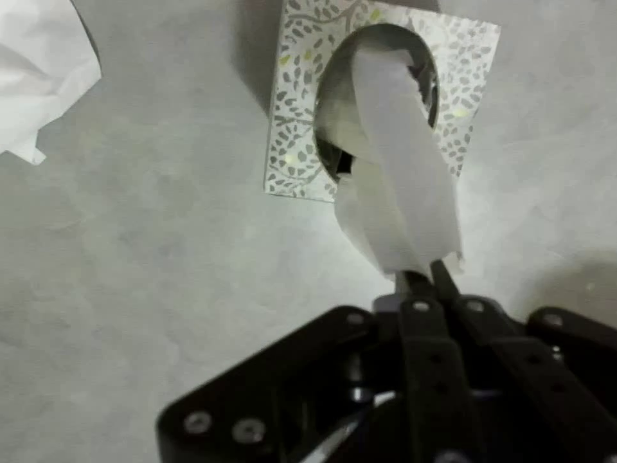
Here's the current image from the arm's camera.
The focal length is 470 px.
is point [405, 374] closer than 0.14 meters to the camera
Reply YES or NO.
YES
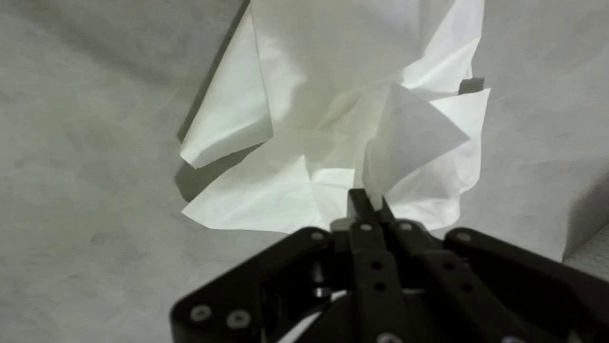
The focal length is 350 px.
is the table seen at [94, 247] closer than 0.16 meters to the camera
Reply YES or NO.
NO
